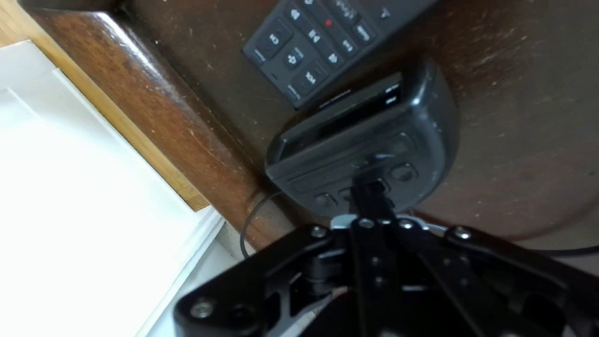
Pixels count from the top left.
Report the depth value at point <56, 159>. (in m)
1.171m
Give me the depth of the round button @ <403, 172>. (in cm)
15.7cm
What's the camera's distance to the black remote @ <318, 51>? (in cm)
15.9cm
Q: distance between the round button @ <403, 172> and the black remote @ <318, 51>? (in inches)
2.7in
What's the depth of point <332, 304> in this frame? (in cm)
9.0cm
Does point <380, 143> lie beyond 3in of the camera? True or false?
True
